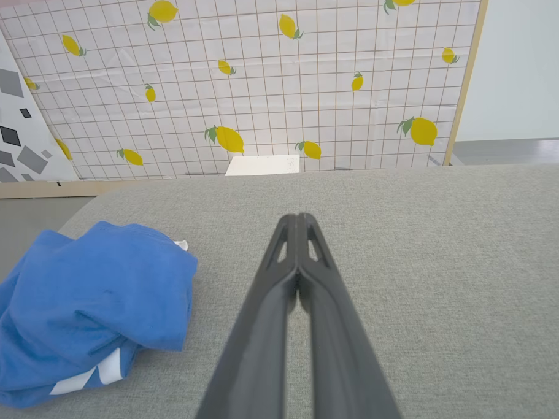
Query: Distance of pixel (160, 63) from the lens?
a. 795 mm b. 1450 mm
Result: a
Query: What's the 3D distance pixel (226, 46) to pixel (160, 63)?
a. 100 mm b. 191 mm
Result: b
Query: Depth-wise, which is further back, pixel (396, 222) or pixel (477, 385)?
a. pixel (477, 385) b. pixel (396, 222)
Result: b
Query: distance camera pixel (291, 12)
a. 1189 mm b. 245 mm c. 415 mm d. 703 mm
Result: d
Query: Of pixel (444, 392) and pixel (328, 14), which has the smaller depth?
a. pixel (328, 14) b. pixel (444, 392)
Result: b
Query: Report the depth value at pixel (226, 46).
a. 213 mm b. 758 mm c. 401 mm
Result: b
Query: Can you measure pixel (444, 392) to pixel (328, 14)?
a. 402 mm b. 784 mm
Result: b
